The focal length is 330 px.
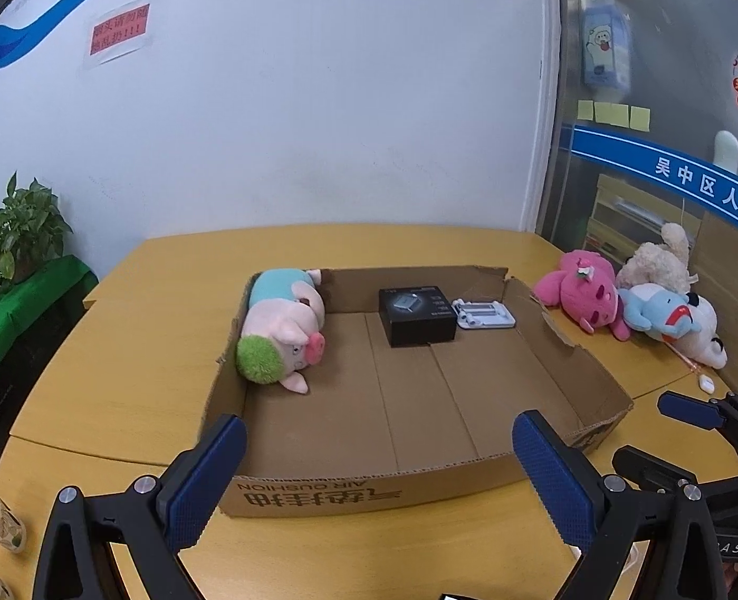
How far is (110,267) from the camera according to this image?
867 mm

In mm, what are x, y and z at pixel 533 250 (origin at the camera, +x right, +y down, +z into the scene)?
(507, -158, 910)

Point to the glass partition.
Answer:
[641,111]

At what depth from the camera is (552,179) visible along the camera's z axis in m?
0.99

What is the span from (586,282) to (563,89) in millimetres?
831

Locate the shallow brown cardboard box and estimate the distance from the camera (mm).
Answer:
(414, 486), 229 mm

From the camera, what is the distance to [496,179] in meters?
0.99

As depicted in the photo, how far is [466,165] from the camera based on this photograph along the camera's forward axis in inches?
37.30

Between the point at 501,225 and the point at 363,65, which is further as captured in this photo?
the point at 501,225

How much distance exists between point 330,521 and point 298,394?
163mm

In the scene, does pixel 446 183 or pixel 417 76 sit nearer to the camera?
pixel 417 76

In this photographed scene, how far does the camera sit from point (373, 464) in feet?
0.99

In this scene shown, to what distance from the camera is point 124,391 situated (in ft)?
1.15

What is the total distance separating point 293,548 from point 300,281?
1.046 ft

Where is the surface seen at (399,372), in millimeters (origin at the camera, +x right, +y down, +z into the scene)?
(41, 97, 423)

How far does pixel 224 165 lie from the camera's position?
32.03 inches

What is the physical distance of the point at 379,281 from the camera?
0.52 metres

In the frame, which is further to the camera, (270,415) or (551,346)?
(551,346)

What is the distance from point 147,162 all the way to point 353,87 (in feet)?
2.10
